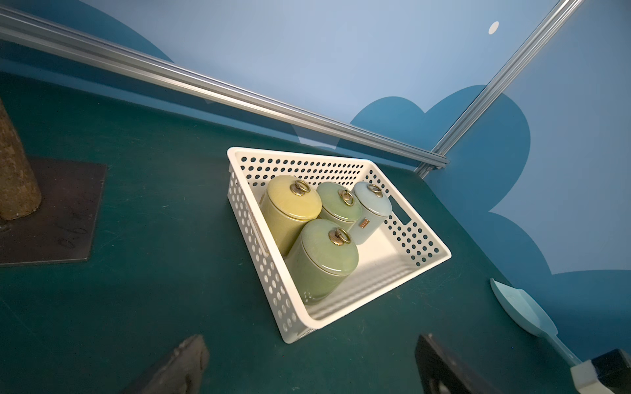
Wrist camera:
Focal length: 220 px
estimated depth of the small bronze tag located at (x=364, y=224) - 37.7 centimetres
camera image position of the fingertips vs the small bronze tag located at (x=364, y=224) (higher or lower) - lower
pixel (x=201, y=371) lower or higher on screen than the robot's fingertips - lower
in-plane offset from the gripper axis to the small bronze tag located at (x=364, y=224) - 9.0 centimetres right / 10.0 centimetres down
